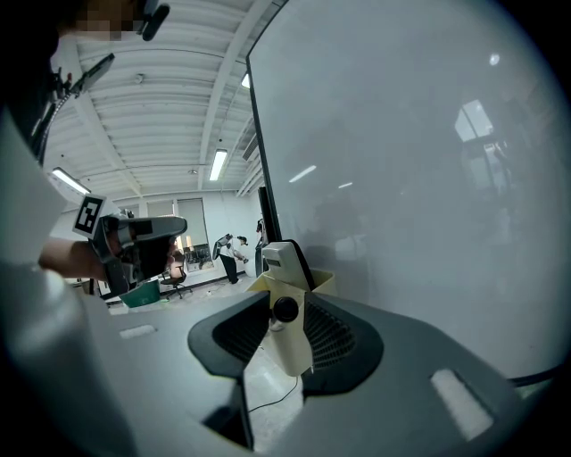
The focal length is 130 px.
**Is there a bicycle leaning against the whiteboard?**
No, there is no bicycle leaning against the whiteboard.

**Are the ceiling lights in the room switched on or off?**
Switched on

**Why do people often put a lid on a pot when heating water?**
A lid traps heat and steam, so the water boils sooner.

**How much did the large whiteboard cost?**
Can't tell from the photo

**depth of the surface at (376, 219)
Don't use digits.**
one hundred twenty-nine millimetres

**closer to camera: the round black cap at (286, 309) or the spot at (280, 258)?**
the round black cap

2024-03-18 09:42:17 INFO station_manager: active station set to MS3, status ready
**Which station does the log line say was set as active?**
The active station was set to MS3.

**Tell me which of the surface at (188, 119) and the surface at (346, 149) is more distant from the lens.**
the surface at (188, 119)

